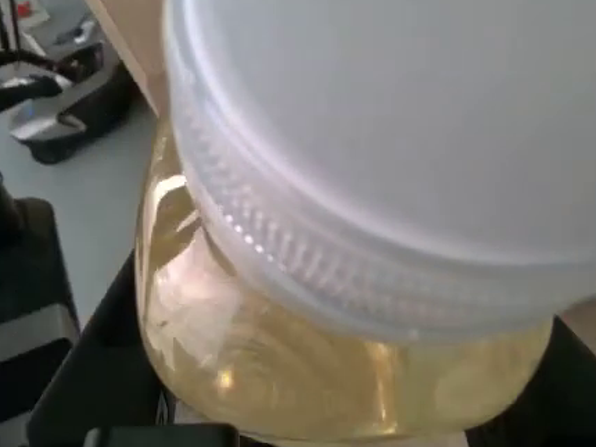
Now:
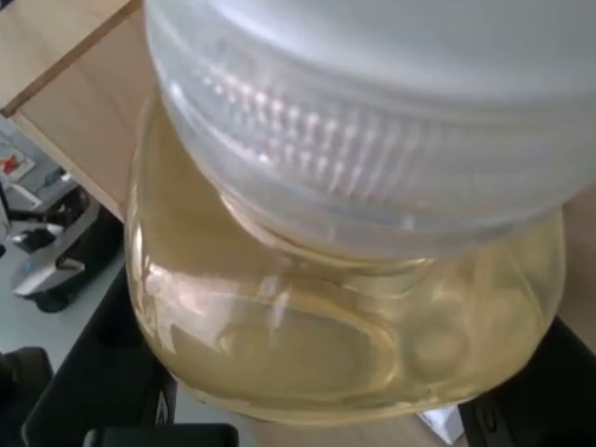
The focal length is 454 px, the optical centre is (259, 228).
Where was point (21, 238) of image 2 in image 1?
[27, 81]
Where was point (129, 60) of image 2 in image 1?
out of view
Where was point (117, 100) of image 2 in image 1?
out of view
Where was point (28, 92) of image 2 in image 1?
out of view
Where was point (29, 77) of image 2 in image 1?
out of view
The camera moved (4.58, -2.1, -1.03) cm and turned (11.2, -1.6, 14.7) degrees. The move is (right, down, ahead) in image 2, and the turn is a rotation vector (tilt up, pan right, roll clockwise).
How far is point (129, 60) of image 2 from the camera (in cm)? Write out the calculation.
Match in image 1: out of view, so can't triangulate
Depth by eye ≈ 79.5 cm
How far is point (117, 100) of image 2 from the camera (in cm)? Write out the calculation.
Match in image 1: out of view, so can't triangulate
Depth by eye ≈ 81.5 cm
